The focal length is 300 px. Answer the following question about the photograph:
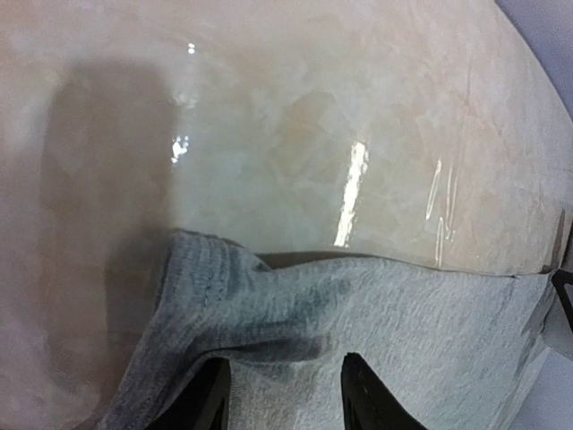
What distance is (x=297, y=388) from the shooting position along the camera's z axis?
0.112m

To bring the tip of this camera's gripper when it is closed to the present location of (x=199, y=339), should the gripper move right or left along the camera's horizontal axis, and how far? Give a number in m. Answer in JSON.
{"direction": "left", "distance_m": 0.028}

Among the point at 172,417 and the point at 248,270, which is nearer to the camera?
the point at 172,417

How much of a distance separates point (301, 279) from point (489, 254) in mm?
143

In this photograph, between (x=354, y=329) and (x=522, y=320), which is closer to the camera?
(x=354, y=329)

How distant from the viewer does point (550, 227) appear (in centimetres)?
23.5

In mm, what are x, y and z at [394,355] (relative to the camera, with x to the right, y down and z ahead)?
(56, 74, 137)

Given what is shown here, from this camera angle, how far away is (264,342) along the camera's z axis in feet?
0.329

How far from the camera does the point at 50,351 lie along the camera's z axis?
68 mm

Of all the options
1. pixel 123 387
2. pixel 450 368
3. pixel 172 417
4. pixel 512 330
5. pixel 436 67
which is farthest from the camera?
pixel 512 330

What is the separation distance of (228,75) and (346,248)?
0.232ft

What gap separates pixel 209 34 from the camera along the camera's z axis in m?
0.074

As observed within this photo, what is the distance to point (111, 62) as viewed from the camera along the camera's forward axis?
0.210 ft

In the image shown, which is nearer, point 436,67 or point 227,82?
point 227,82

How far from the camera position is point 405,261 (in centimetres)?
12.5

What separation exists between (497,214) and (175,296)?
18.6cm

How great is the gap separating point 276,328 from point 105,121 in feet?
0.277

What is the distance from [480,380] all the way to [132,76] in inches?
13.29

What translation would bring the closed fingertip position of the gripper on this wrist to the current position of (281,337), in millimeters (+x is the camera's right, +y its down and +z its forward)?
(-1, -7, 10)

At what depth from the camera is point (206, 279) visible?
3.40 inches

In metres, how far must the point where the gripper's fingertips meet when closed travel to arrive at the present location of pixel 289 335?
0.014

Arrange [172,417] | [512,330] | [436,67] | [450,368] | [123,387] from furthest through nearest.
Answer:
[512,330]
[450,368]
[436,67]
[123,387]
[172,417]

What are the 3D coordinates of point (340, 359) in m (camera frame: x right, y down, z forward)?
(0.024, 0.064, 0.119)

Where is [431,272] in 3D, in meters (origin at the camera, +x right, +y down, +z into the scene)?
(0.072, 0.030, 0.135)

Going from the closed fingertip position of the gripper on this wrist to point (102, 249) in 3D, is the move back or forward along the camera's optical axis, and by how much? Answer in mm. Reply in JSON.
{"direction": "back", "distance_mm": 21}

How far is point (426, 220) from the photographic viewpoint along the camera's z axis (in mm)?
127
